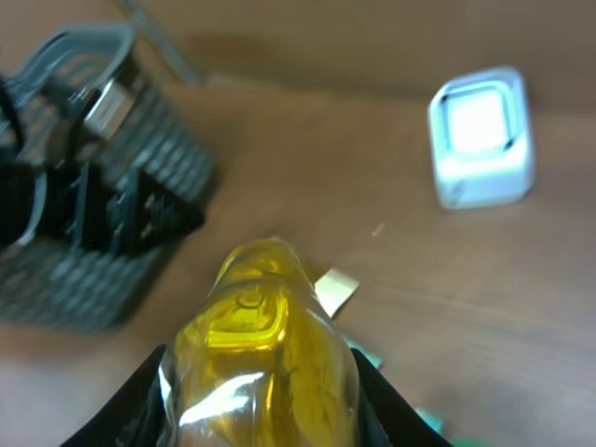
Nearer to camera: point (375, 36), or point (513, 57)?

Point (513, 57)

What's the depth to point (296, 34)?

63.7 cm

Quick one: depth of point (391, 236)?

51.0 cm

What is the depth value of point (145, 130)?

54.0 cm

